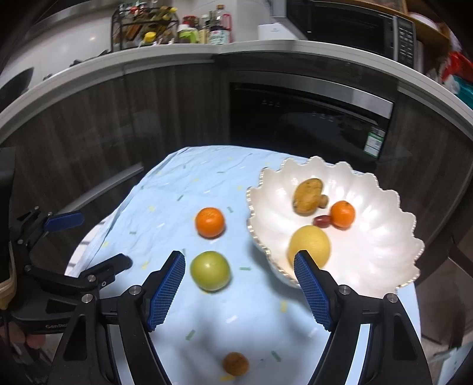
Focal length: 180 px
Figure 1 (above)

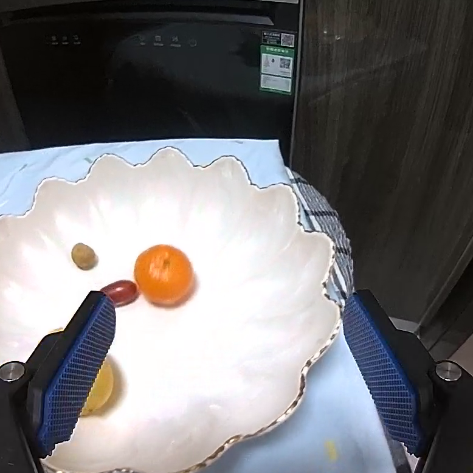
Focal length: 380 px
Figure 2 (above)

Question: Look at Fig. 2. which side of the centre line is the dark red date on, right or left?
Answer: Left.

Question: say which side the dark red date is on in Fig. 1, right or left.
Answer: Right.

